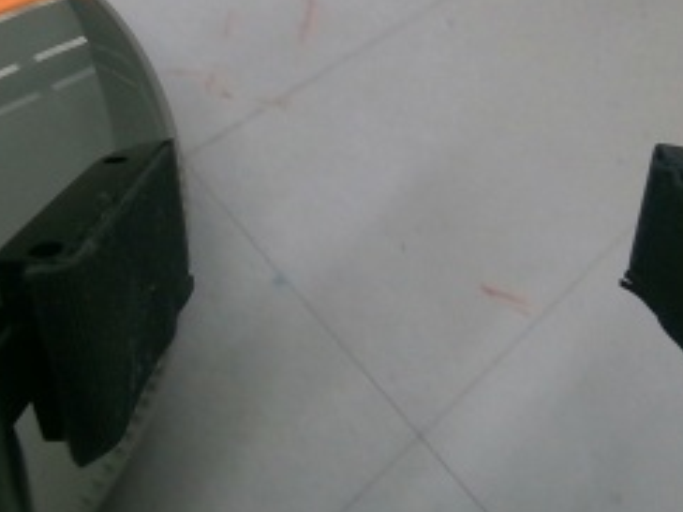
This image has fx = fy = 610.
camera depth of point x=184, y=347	14.4 cm.
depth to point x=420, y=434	14.1 cm.
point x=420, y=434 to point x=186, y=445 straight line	5.2 cm.
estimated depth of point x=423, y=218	16.2 cm.
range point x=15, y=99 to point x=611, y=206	16.6 cm.
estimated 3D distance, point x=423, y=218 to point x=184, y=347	6.8 cm.
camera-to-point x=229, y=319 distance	14.7 cm.
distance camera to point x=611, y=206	16.9 cm.
